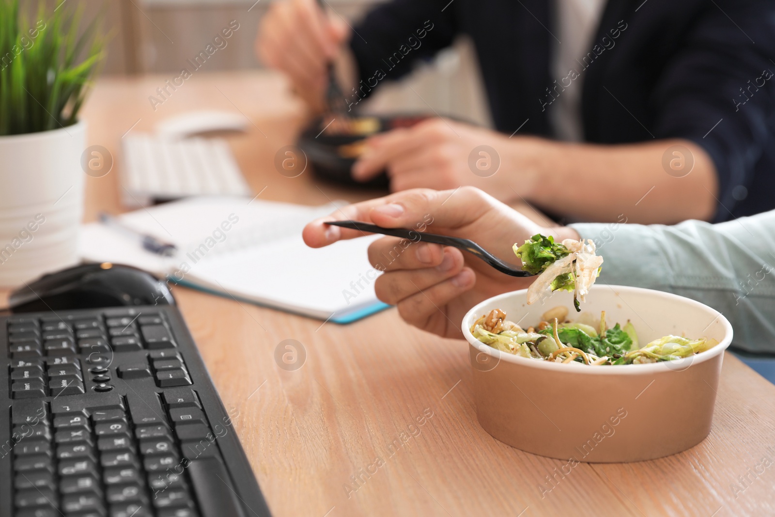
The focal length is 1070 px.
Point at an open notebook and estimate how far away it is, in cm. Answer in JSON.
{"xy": [246, 255], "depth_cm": 89.5}
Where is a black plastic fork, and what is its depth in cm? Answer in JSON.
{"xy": [436, 240], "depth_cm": 67.6}
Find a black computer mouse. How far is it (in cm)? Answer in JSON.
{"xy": [91, 290], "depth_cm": 75.7}
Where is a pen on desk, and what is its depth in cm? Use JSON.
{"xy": [142, 236], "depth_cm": 92.4}
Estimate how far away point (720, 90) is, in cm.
106.1
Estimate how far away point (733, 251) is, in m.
0.72
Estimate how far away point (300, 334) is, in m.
0.77
